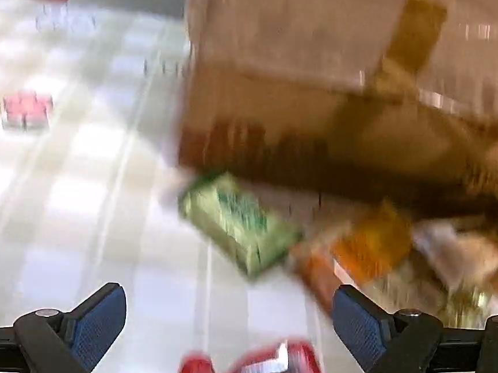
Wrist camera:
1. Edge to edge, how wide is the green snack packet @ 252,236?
Approx. 1.5 inches
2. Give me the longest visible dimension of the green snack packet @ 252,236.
Approx. 2.9 inches
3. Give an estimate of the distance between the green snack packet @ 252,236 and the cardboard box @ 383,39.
Approx. 5.4 inches
